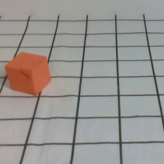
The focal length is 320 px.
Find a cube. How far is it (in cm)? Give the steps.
Pixel: (28, 73)
Edges: (5, 69), (50, 77)
Size in the image = √((50 - 5)² + (77 - 69)²) = 46 px
Physical size ≈ 4.6 cm
Distance from the camera = focal length × physical size / size in the image = 320 × 4.6 / 46 = 32.0 cm
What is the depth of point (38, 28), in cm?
42.8
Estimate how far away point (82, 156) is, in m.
0.275
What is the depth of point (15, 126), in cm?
29.9
